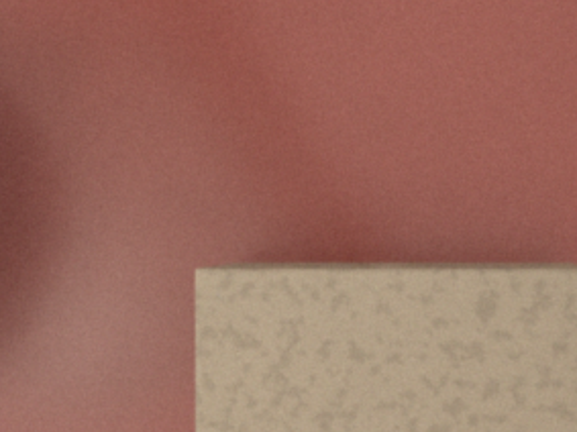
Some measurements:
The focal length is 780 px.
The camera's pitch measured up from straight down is 5°.
